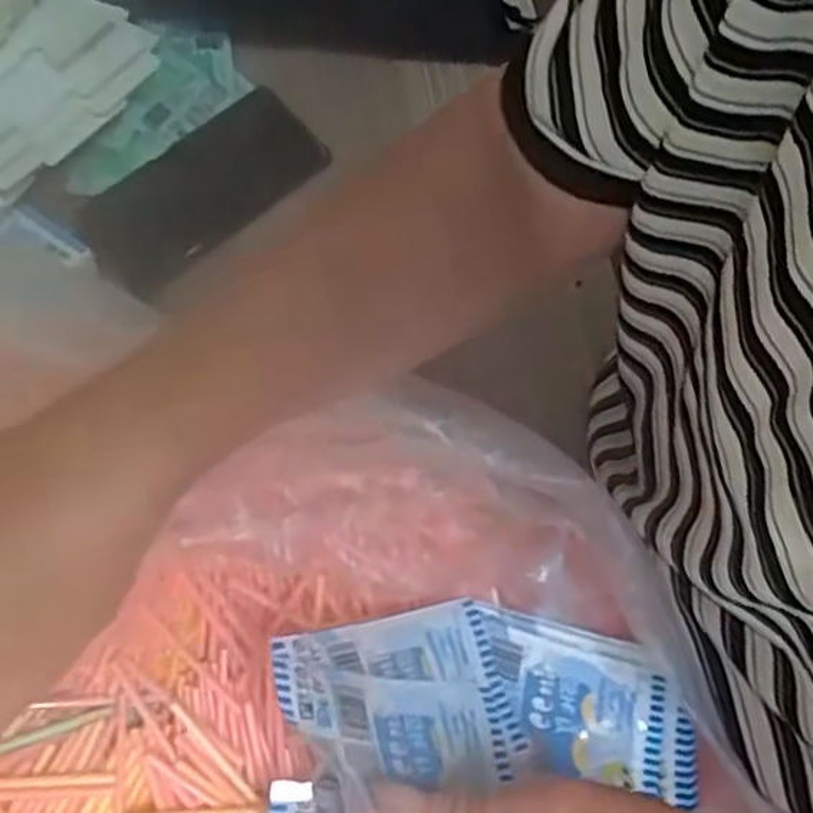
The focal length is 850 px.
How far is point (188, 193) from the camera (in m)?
0.59
